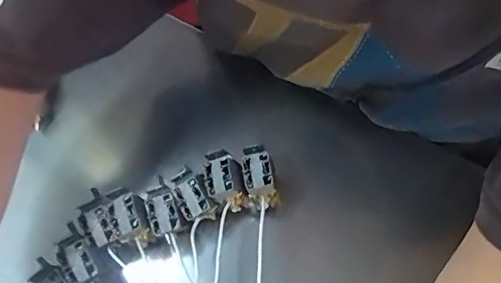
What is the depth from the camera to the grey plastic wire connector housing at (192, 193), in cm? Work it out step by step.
Opposite edges: (178, 173), (201, 214)
Actual size across the view ≈ 3.8 cm
Size in the image = √((201 − 178)² + (214 − 173)²) = 47 px
Focal length ≈ 460 px
Depth = focal length × actual size / size in the image = 460 × 3.8 / 47 = 37.2 cm
